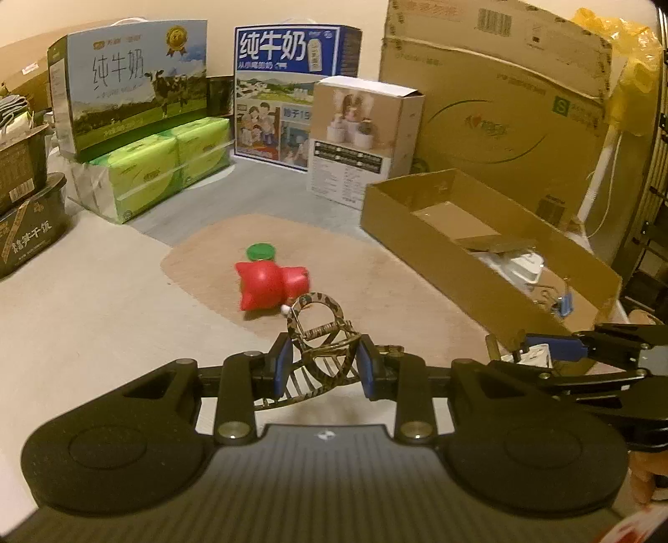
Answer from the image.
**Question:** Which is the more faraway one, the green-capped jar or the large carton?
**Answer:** large carton

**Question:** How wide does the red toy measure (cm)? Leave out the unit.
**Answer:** 4.3

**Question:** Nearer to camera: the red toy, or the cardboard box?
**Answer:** red toy

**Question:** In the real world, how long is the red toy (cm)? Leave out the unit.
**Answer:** 6.4

